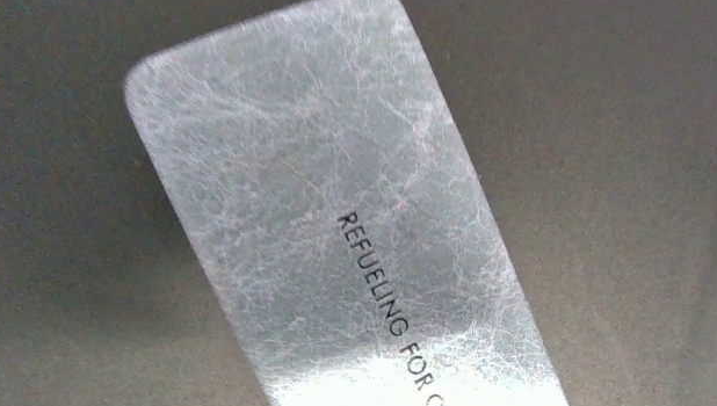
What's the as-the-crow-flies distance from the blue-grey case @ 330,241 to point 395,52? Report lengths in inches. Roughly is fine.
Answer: roughly 2 inches
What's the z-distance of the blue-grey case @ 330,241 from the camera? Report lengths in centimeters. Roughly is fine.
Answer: roughly 11 centimeters
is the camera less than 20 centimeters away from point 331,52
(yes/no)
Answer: yes
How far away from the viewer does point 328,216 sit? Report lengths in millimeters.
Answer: roughly 114 millimeters
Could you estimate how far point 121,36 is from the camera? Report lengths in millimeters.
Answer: roughly 138 millimeters
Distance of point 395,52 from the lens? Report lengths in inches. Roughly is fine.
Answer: roughly 5 inches
